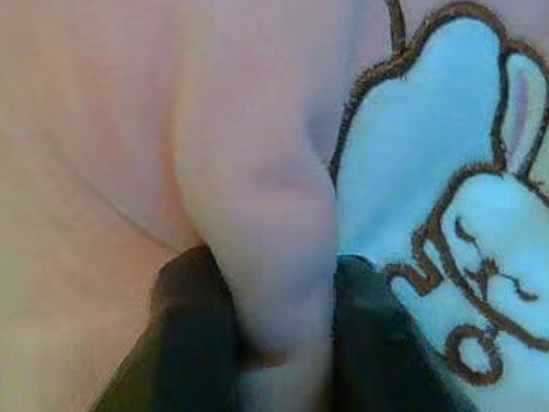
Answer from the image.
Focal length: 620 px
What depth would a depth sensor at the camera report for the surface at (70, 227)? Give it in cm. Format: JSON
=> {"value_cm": 10.5}
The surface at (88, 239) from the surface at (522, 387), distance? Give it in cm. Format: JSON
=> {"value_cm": 7.8}
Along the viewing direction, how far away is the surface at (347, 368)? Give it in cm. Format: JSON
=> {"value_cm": 6.8}
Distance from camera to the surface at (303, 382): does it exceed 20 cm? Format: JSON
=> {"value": false}
